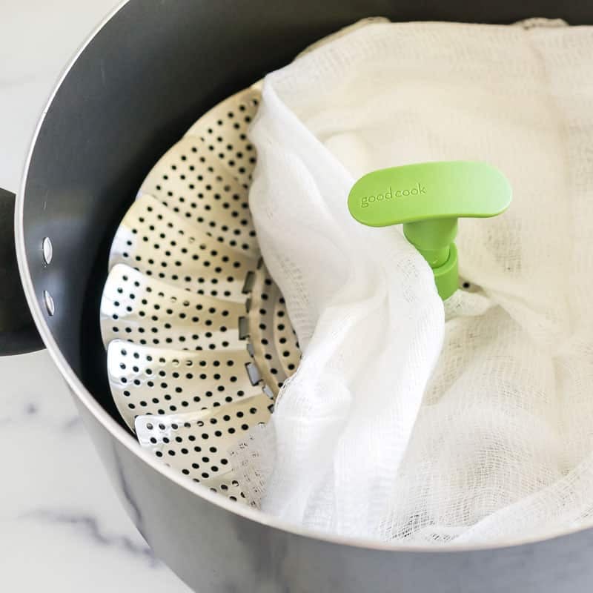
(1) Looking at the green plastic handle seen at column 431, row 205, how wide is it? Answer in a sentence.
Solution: To fit around the green plastic handle seen at column 431, row 205, the fingers should spread 1.9 in.
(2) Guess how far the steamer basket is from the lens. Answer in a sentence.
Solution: In this image, the depth of the steamer basket is roughly 20.6 in.
